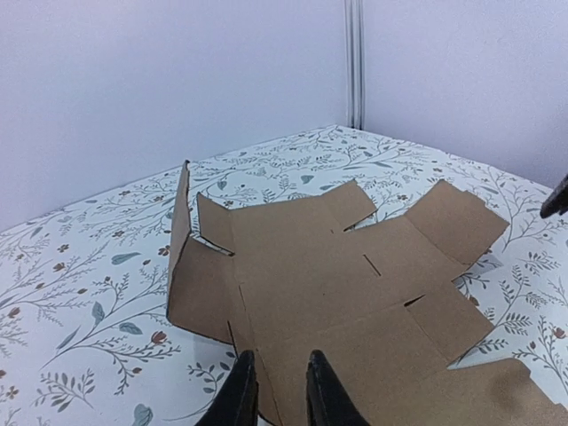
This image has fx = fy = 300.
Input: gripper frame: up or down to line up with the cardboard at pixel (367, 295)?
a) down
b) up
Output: a
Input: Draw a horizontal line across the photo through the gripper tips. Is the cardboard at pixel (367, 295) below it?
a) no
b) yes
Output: a
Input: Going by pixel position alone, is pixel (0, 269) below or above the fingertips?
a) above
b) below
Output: a
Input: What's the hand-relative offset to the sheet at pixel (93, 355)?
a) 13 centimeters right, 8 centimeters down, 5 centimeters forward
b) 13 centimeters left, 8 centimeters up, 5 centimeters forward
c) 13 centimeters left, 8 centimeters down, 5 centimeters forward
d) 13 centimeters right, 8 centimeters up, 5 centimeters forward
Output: c
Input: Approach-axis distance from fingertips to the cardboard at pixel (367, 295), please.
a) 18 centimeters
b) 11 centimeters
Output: b
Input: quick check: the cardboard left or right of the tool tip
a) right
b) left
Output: a
